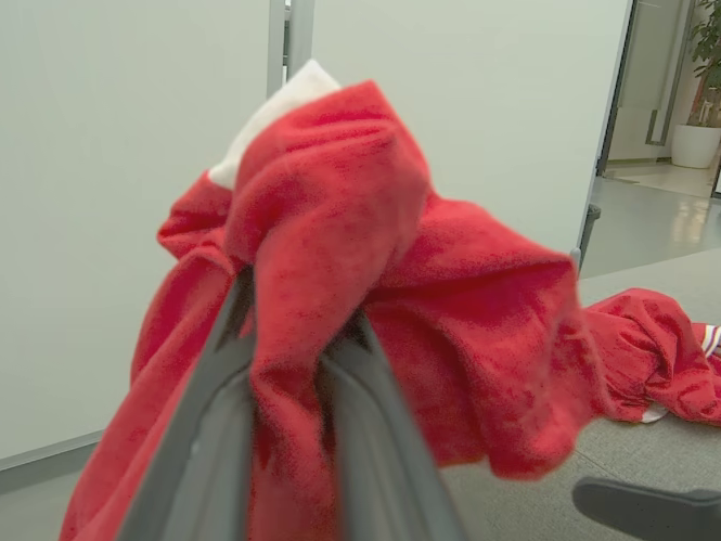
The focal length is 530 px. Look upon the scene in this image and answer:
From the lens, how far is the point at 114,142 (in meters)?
0.699

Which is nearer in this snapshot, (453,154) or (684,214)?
(453,154)

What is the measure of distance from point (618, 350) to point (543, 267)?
19.67 inches

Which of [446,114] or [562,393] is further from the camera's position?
[446,114]

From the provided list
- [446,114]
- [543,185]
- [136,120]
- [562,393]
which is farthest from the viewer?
[543,185]

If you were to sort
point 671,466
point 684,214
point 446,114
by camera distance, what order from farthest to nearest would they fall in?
point 684,214 > point 446,114 > point 671,466

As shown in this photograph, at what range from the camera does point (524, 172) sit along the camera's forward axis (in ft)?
4.374

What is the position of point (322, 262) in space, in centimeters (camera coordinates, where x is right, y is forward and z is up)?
(-0.5, 7.2, 0.1)

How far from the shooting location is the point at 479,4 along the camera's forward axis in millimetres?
1068

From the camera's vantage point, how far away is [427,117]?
3.517 ft

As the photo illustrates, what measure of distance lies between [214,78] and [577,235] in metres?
1.162

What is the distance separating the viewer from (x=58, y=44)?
0.611m

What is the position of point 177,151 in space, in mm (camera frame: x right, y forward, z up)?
(-274, 765, 181)

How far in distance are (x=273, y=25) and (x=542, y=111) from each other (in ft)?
2.460

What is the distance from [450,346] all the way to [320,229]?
0.035 m

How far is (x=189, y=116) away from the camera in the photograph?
0.761 metres

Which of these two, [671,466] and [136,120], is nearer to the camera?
[671,466]

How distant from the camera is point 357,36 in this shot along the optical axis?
2.973 ft

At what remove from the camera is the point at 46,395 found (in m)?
0.745

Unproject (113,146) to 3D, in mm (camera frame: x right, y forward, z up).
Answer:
(-345, 699, 174)

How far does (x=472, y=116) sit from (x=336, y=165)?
3.779ft

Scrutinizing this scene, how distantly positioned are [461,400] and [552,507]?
40.6cm

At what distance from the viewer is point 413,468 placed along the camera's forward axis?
0.209 ft
